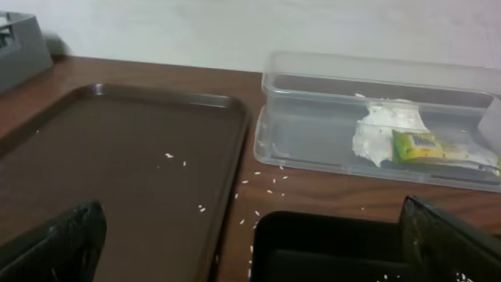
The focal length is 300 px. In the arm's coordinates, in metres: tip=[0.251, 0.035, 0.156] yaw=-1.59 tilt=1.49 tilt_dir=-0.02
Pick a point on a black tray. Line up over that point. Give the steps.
Black tray: at (86, 153)
Spot straight below the gripper: below the image
Gap right in the image ≈ -0.200 m
Gap up in the image ≈ 0.237 m
Image right, in the arm's axes = (cos(yaw), sin(yaw)) = (cos(-1.59), sin(-1.59)) = (-0.019, -1.000)
Image up, in the arm's axes = (-sin(yaw), cos(yaw)) = (1.000, -0.019)
Move = gap right × image right + gap up × image up = -0.200 × (-0.019, -1.000) + 0.237 × (1.000, -0.019) = (0.241, 0.195) m
Goal = tip + move = (0.251, 0.035) + (0.241, 0.195) = (0.492, 0.230) m
Distance to move = √(0.241² + 0.195²) = 0.310 m
Already lined up (within 0.02 m)? 0.310 ≥ 0.02, so no
